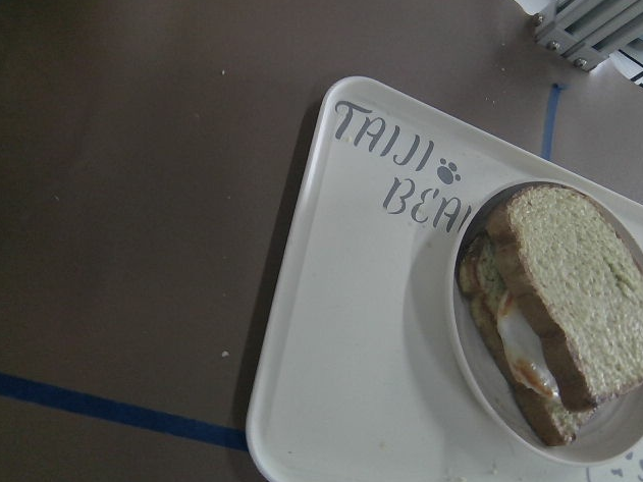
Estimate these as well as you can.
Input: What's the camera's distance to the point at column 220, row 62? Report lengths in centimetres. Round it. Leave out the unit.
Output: 31
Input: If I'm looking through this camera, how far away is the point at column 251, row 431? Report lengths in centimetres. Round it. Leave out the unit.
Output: 25
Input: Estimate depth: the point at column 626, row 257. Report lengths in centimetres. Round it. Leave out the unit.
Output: 34
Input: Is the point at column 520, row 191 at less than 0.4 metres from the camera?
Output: yes
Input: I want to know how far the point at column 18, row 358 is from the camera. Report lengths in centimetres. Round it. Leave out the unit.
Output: 23
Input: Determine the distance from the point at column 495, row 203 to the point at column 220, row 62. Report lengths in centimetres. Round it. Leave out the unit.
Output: 22
